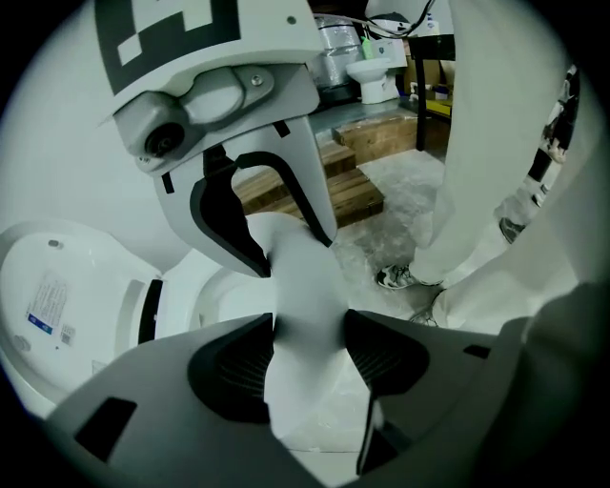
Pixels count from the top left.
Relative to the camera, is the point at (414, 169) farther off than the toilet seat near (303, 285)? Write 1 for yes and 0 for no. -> 1
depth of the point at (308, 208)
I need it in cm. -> 9.0
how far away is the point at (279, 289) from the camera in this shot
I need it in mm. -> 96
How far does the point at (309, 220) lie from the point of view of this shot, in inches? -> 3.9
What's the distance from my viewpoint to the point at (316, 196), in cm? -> 8.6
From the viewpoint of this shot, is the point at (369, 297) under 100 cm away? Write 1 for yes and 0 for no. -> 1
